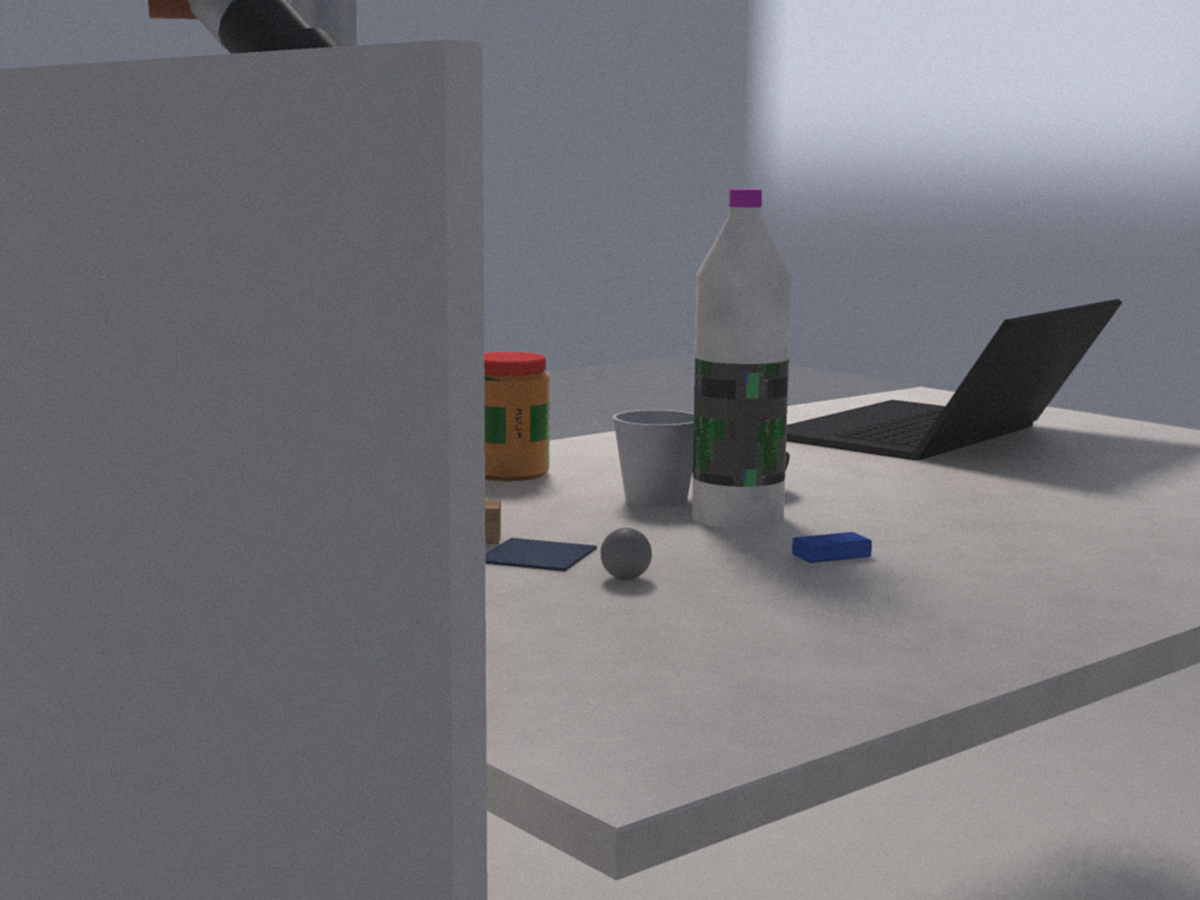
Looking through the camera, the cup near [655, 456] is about 5.2 feet away.
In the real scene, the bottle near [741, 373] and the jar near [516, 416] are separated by 1.0 feet, point to point.
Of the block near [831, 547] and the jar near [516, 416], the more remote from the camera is the jar.
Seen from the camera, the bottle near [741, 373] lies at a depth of 4.9 feet.
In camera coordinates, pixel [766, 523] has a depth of 5.0 feet.
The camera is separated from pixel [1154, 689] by 10.3 feet.
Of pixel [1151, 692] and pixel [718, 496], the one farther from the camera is pixel [1151, 692].
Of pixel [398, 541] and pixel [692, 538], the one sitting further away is pixel [692, 538].
